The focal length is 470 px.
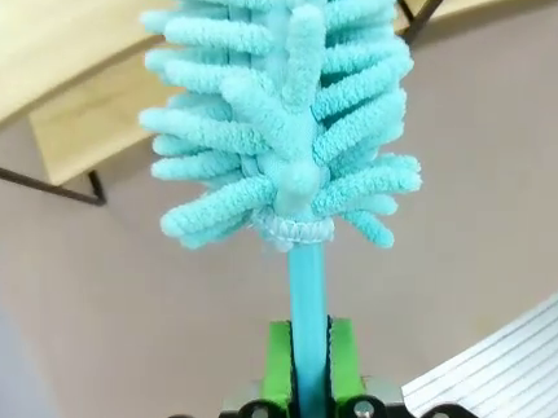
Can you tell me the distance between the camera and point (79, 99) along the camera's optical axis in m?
0.434

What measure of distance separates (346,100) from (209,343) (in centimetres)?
52.3

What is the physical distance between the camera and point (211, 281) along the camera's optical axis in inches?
23.08

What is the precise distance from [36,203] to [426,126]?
1.772ft

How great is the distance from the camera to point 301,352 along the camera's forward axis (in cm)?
12.5

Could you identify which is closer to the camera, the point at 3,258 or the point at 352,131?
the point at 352,131

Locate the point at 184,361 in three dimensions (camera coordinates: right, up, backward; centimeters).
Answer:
(-12.4, -19.4, -57.6)

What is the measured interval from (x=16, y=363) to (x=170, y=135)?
162.7 cm

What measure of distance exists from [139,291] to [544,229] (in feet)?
1.883

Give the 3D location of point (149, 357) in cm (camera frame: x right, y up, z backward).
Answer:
(-17.0, -19.0, -57.4)

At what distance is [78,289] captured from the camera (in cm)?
57.7

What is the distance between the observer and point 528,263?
0.608m

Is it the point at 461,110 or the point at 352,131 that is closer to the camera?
the point at 352,131

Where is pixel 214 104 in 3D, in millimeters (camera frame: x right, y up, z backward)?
(-16, 26, -114)

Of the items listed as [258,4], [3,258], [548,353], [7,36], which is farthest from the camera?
[548,353]

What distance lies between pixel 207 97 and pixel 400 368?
56.0 cm

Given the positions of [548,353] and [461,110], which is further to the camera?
[548,353]

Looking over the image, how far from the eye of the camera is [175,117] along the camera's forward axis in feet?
0.368

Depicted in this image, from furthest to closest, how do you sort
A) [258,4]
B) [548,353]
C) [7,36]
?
[548,353]
[7,36]
[258,4]

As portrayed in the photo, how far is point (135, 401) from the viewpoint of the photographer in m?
0.569

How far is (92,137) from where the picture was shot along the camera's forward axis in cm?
43.2

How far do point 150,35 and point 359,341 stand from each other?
0.465 metres

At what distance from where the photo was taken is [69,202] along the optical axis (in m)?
0.585
